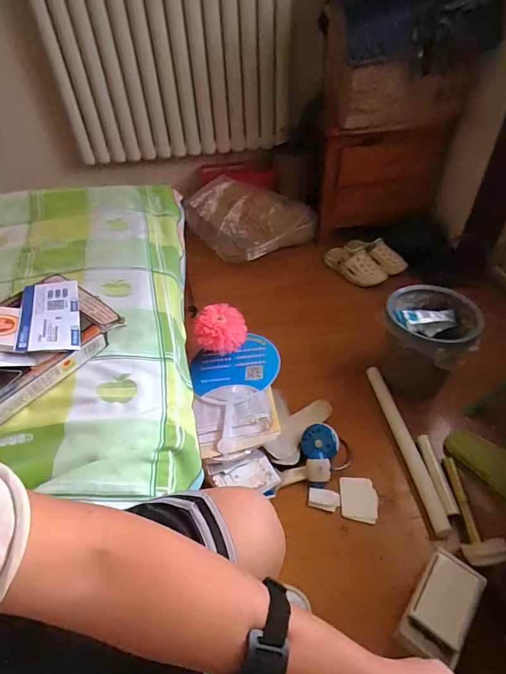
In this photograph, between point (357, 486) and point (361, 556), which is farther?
point (357, 486)

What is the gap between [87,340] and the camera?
696mm

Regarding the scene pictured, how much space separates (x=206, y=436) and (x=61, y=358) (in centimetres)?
45.1

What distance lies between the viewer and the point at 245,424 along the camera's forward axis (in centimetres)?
100.3

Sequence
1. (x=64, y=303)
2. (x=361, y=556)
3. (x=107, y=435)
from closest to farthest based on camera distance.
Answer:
(x=107, y=435)
(x=64, y=303)
(x=361, y=556)

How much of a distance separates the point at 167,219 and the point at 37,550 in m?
1.02

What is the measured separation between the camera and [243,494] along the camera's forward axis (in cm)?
43.2

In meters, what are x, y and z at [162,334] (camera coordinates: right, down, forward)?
(-0.189, -0.005, 0.816)

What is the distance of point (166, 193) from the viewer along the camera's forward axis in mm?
1156

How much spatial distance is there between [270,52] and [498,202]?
955 millimetres

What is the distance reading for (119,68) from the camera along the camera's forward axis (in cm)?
139.1

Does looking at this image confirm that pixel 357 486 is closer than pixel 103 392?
No

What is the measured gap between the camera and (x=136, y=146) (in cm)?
177.1

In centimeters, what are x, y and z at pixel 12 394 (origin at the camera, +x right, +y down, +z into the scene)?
(-38.2, 9.1, 61.8)

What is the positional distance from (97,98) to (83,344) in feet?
4.34

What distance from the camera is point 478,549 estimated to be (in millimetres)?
792

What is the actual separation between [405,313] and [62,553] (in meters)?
0.97

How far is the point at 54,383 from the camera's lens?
678 mm

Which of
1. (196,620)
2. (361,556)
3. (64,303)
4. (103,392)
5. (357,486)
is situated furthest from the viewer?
(357,486)

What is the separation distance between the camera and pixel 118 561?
0.28 meters

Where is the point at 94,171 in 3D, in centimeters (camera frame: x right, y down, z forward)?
(-71.8, -75.0, 175.9)

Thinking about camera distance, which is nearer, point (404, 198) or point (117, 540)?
point (117, 540)

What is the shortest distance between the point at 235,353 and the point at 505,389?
0.75 metres
